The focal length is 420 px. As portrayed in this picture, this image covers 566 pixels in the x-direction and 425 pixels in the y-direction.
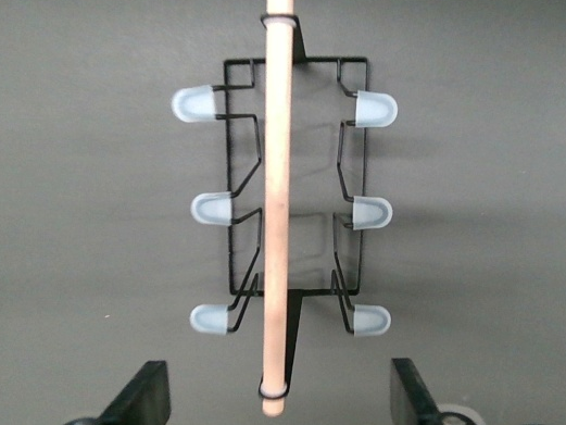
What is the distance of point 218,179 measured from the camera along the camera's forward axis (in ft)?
1.382

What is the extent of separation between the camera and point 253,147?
413 mm

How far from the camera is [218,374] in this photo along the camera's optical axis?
0.461 metres

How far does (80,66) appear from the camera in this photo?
0.412 m

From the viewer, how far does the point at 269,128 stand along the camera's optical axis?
235 mm

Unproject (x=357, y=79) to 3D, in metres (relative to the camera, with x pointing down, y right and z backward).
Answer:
(-0.123, 0.070, -0.394)

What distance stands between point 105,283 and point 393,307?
0.304m

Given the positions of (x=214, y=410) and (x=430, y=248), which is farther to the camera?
(x=214, y=410)

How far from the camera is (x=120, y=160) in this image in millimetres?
426

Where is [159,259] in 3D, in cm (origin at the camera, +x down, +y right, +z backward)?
(4.9, -12.8, -44.1)

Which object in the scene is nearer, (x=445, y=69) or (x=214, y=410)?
(x=445, y=69)

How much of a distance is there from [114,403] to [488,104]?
15.42 inches

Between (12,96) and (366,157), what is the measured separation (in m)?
0.345

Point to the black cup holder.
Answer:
[294, 330]

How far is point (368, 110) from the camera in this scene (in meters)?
0.251

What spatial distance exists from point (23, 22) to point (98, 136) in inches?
4.66

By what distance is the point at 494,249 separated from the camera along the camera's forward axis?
1.350 feet

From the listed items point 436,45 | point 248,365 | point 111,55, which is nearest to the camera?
point 436,45
